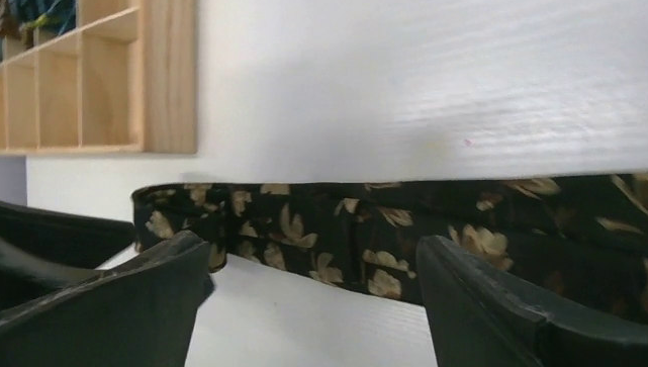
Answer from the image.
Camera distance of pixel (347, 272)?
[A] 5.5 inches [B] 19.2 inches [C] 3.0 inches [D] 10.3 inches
D
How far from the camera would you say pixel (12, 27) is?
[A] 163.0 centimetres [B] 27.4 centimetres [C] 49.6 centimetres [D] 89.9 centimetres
C
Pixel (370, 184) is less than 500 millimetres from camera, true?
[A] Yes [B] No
A
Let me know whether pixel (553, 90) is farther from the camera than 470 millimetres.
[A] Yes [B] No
B
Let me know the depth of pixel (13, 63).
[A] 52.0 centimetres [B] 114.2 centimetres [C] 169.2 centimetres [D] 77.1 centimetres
A
